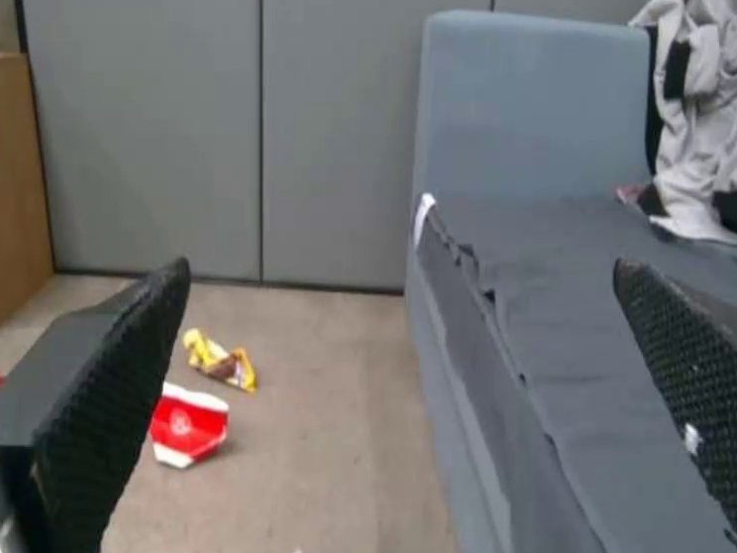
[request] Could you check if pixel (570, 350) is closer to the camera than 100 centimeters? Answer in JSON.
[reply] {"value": true}
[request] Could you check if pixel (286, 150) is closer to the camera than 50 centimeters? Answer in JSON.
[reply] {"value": false}
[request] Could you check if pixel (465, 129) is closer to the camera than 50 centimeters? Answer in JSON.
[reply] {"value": false}
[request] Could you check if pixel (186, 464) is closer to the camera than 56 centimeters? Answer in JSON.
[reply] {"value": false}
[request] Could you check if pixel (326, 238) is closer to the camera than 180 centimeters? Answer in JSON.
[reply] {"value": true}
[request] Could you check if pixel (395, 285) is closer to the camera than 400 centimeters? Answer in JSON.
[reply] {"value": true}
